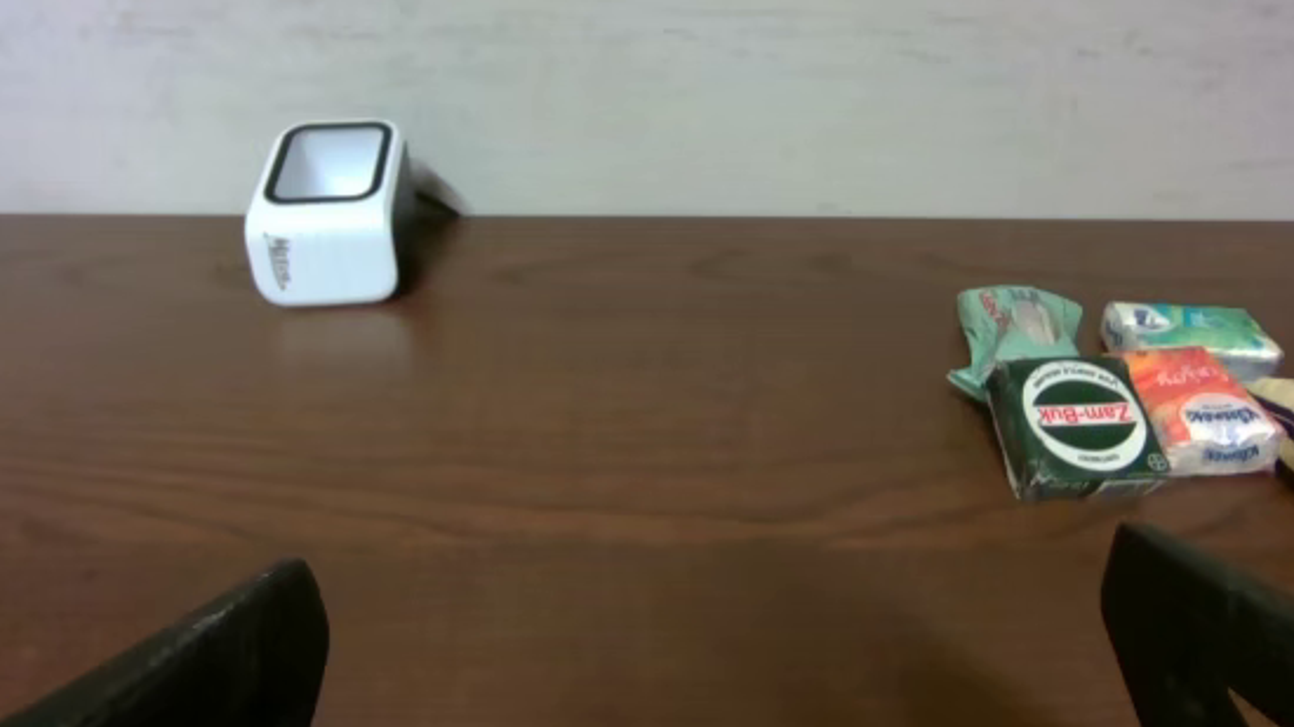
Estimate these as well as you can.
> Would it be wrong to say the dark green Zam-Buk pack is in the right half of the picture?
no
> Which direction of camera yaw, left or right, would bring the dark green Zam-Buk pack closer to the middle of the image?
right
